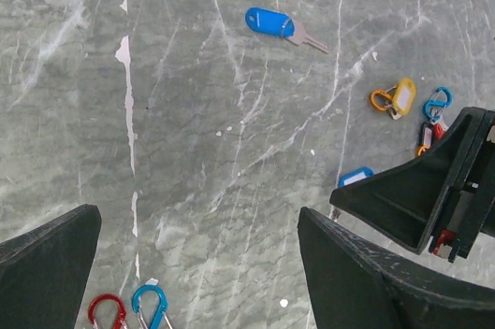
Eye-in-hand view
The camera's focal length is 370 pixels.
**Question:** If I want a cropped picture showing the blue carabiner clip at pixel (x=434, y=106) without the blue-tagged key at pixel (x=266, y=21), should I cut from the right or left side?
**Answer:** left

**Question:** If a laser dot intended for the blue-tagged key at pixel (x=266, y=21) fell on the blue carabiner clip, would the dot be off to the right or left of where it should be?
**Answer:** right

